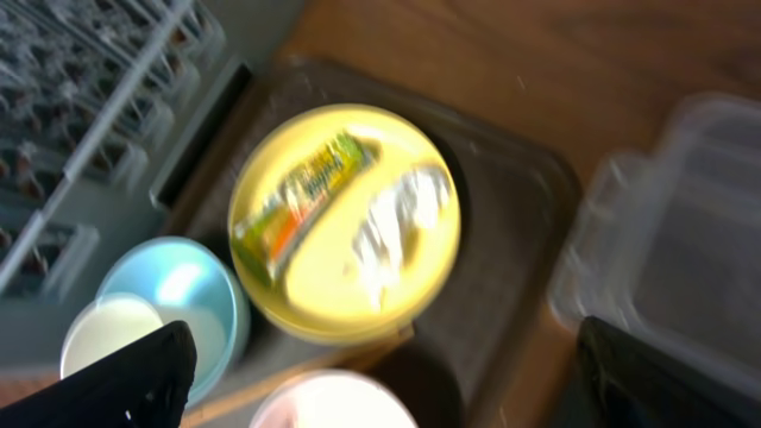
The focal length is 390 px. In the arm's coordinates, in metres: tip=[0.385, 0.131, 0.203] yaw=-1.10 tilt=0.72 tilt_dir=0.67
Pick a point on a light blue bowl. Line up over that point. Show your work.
Light blue bowl: at (170, 271)
Where the gripper would land: (423, 331)
Gap right in the picture ≈ -0.205 m
Gap up in the picture ≈ 0.044 m
Picture right, in the arm's axes = (cos(yaw), sin(yaw)) = (cos(-1.10), sin(-1.10)) = (0.454, -0.891)
Picture up, in the arm's axes = (-sin(yaw), cos(yaw)) = (0.891, 0.454)
Move = gap right × picture right + gap up × picture up = -0.205 × (0.454, -0.891) + 0.044 × (0.891, 0.454) = (-0.054, 0.203) m
Goal = tip + move = (0.385, 0.131) + (-0.054, 0.203) = (0.331, 0.334) m
Length of the move = √((-0.054)² + 0.203²) = 0.210 m
Lined up to begin with (within 0.02 m)? 0.210 ≥ 0.02, so no
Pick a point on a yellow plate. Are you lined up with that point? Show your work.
Yellow plate: at (318, 307)
Where the gripper would land: (423, 331)
Gap right in the picture ≈ -0.083 m
Gap up in the picture ≈ 0.018 m
Picture right, in the arm's axes = (cos(yaw), sin(yaw)) = (cos(-1.10), sin(-1.10)) = (0.454, -0.891)
Picture up, in the arm's axes = (-sin(yaw), cos(yaw)) = (0.891, 0.454)
Move = gap right × picture right + gap up × picture up = -0.083 × (0.454, -0.891) + 0.018 × (0.891, 0.454) = (-0.022, 0.082) m
Goal = tip + move = (0.385, 0.131) + (-0.022, 0.082) = (0.363, 0.213) m
Length of the move = √((-0.022)² + 0.082²) = 0.085 m
Lined up (within 0.02 m)? 0.085 ≥ 0.02, so no
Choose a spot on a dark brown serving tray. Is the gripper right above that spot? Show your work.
Dark brown serving tray: at (519, 190)
Where the gripper would land: (423, 331)
Gap right in the picture ≈ 0.077 m
Gap up in the picture ≈ 0.108 m
Picture right, in the arm's axes = (cos(yaw), sin(yaw)) = (cos(-1.10), sin(-1.10)) = (0.454, -0.891)
Picture up, in the arm's axes = (-sin(yaw), cos(yaw)) = (0.891, 0.454)
Move = gap right × picture right + gap up × picture up = 0.077 × (0.454, -0.891) + 0.108 × (0.891, 0.454) = (0.131, -0.020) m
Goal = tip + move = (0.385, 0.131) + (0.131, -0.020) = (0.516, 0.111) m
Length of the move = √(0.131² + (-0.020)²) = 0.133 m
Lined up (within 0.02 m)? 0.133 ≥ 0.02, so no
